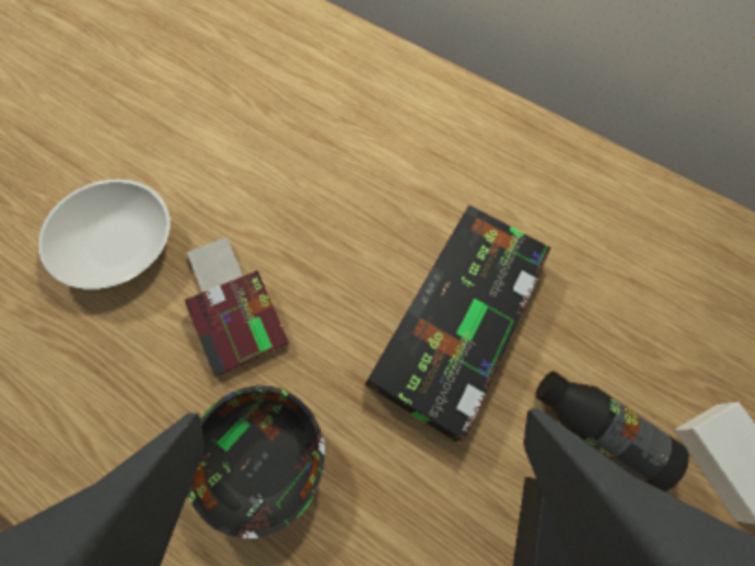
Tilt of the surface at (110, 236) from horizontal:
0 degrees
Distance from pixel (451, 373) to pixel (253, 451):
185 millimetres
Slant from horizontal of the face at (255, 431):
0 degrees
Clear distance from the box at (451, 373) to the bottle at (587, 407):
44 millimetres
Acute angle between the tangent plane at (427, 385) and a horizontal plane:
0 degrees
